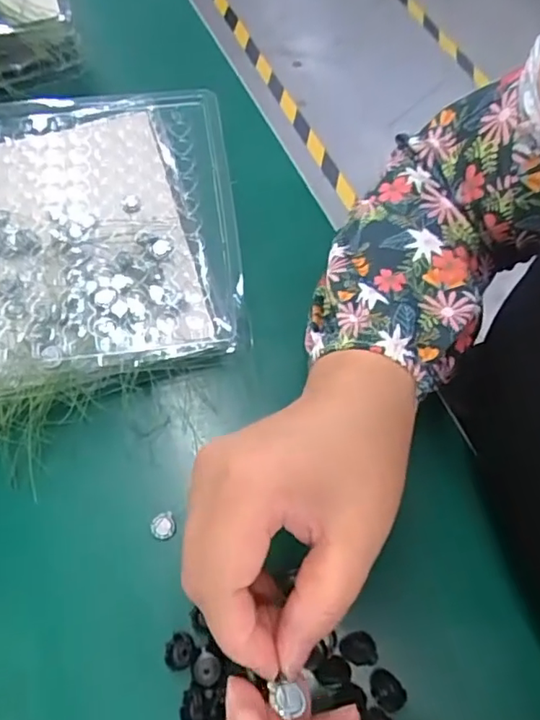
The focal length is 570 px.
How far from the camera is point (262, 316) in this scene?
0.369 m

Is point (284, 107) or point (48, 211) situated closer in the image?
point (48, 211)

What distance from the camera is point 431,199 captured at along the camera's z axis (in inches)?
12.57

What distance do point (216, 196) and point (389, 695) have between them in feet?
0.940

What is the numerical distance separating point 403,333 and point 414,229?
7.6 centimetres

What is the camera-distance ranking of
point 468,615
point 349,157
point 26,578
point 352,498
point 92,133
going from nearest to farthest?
1. point 352,498
2. point 26,578
3. point 468,615
4. point 92,133
5. point 349,157

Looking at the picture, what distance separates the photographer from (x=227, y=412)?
33.7 centimetres

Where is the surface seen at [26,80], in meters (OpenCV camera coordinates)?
(-0.196, -0.224, 0.443)

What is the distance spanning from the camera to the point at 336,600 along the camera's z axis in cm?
20.0

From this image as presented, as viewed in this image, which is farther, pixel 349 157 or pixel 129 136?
pixel 349 157

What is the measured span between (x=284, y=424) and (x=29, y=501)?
0.169 metres

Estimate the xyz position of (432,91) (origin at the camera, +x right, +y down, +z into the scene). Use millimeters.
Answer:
(445, -738, 1576)

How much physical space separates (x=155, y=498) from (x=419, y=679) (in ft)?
0.554

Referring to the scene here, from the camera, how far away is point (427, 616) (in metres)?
0.330

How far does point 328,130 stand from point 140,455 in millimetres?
1380

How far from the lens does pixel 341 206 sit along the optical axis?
55.66 inches

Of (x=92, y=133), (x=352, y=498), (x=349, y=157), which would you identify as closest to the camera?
(x=352, y=498)

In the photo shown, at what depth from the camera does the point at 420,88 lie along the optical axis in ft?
5.139

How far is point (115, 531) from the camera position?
299 mm

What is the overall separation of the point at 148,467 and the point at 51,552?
64mm

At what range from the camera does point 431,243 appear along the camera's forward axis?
299 mm

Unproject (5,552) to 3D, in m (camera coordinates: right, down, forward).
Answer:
(-0.137, 0.100, 0.292)

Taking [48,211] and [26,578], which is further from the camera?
[48,211]
